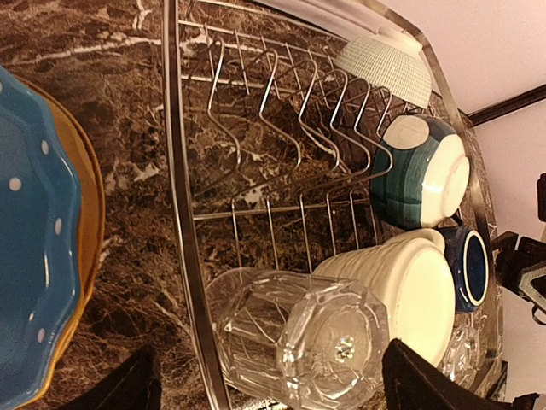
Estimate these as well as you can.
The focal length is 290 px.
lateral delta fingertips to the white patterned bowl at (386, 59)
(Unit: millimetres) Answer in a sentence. The side-to-side move that centers the gripper on the white patterned bowl at (386, 59) is 107 millimetres right.
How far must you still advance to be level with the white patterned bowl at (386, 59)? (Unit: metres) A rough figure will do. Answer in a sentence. The remaining forward travel before the fingers are even with the white patterned bowl at (386, 59) is 0.21 metres.
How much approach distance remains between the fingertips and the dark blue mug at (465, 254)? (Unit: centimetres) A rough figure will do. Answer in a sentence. The gripper's remaining advance to be level with the dark blue mug at (465, 254) is 11 centimetres.
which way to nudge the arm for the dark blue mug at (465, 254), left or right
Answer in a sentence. The side of the gripper that the dark blue mug at (465, 254) is on is the right.
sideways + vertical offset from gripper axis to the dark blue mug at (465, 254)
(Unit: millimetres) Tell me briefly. Shift 166 millimetres right and 34 millimetres down.
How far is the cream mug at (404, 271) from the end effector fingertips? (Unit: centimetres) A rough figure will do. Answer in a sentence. The separation between the fingertips and the cream mug at (404, 271) measures 10 centimetres.
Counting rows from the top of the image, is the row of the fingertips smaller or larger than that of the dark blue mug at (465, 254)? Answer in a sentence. The row number is larger for the fingertips.
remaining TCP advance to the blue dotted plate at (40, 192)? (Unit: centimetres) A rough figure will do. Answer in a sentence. Moving straight along its axis, the tool tip reaches the level of the blue dotted plate at (40, 192) after 5 centimetres.
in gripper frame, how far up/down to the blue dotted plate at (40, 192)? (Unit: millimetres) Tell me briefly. Move the gripper 46 millimetres up.
